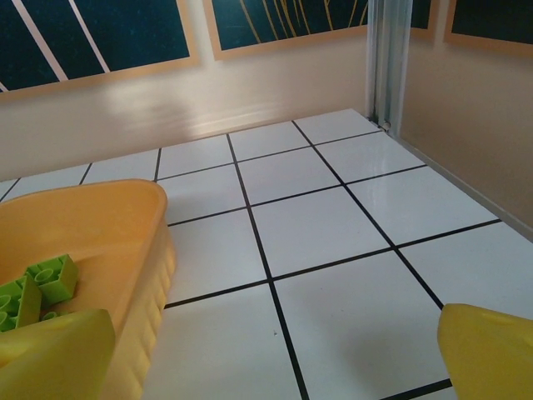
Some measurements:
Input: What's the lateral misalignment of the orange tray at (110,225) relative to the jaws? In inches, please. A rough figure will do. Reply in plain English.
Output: Just about 5 inches to the left.
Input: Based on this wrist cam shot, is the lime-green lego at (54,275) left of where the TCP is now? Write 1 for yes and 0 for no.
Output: 1
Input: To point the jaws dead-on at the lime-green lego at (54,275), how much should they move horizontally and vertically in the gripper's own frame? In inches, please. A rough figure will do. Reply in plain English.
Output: You'd move 6 inches to the left and 3 inches down.
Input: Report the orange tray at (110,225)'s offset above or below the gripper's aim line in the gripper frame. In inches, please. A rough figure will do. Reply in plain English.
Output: For the arm to point straight at the orange tray at (110,225), its up/down shift in the gripper frame is 3 inches down.
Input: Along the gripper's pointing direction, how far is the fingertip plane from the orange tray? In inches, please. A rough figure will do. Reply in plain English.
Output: Around 7 inches forward.
